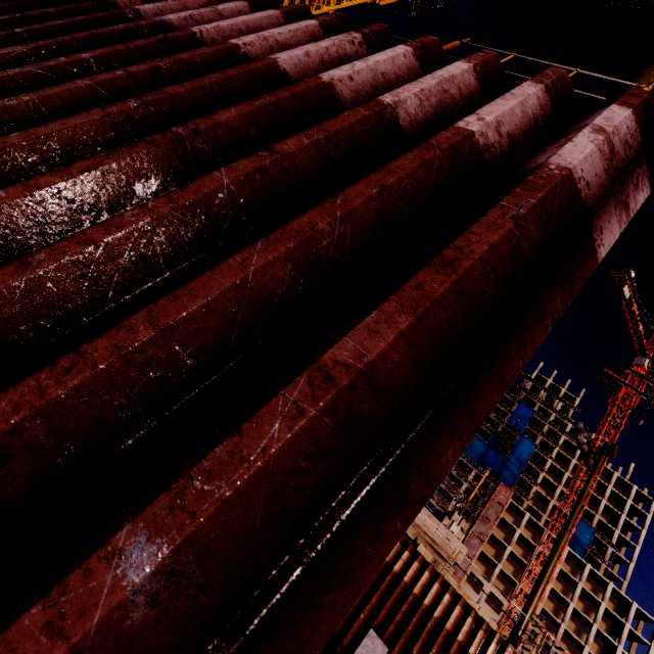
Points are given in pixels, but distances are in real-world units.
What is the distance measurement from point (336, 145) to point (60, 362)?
1.50m

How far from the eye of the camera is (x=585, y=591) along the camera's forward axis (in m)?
60.8

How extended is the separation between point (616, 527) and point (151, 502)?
332 ft

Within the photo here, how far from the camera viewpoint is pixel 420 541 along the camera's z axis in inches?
660

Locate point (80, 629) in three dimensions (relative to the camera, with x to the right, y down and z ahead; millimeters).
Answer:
(-431, 529, 571)

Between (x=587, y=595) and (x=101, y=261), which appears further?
(x=587, y=595)

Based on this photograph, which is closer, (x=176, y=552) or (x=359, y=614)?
(x=176, y=552)

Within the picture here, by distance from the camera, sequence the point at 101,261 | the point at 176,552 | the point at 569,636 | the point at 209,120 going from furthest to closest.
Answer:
the point at 569,636 > the point at 209,120 > the point at 101,261 > the point at 176,552

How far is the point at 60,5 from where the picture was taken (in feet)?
11.0

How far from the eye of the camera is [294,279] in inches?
45.6

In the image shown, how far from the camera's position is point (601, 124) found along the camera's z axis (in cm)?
171

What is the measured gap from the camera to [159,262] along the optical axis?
4.12 ft

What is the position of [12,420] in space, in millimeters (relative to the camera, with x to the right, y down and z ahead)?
(-756, 225, 787)

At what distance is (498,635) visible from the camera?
1234 centimetres

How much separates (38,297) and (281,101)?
63.7 inches

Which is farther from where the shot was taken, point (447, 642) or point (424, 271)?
point (447, 642)

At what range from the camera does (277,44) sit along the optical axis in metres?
2.64

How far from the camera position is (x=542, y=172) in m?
1.44

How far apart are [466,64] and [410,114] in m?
0.76

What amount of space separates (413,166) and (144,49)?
246cm

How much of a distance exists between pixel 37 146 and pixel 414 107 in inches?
79.7

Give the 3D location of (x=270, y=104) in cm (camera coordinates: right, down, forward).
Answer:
(-32, -127, 187)

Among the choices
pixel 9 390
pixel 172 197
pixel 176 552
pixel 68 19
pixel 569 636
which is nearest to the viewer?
pixel 176 552
